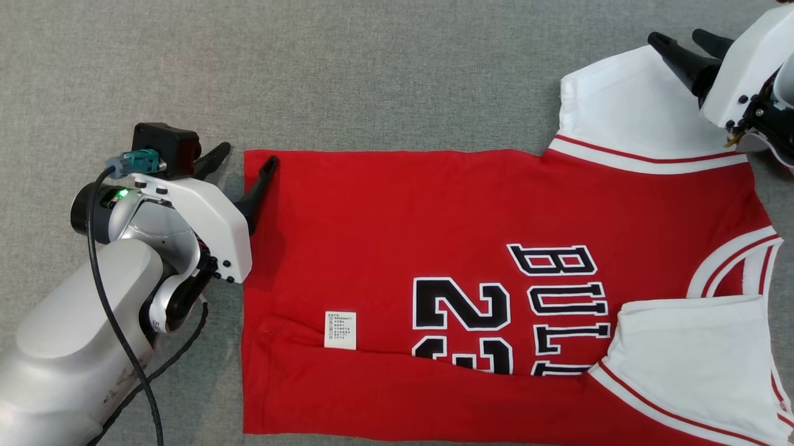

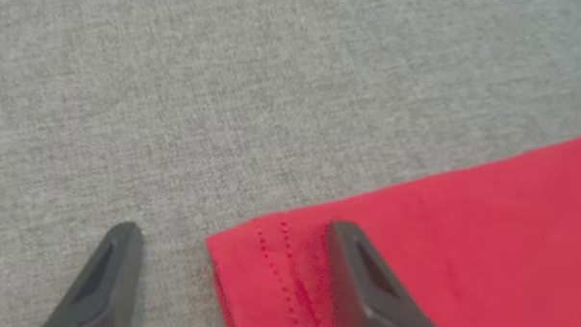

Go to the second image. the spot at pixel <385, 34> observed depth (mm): 147
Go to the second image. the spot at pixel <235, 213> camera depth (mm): 115
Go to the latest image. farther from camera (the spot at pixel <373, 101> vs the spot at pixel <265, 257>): spot at pixel <373, 101>
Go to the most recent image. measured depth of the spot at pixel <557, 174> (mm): 124
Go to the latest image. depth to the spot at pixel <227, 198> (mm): 117
